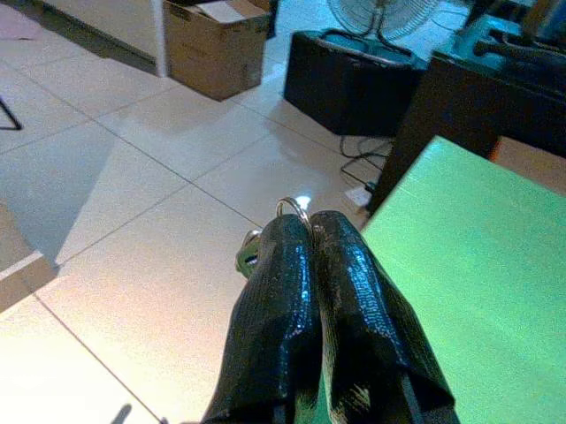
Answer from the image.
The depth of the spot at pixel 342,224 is 9.0 centimeters.
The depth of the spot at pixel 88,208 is 102.9 centimeters.
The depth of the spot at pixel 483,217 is 38.9 centimeters.
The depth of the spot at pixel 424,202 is 39.0 centimeters.
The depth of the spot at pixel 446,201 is 39.8 centimeters.
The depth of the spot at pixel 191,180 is 115.8 centimeters.
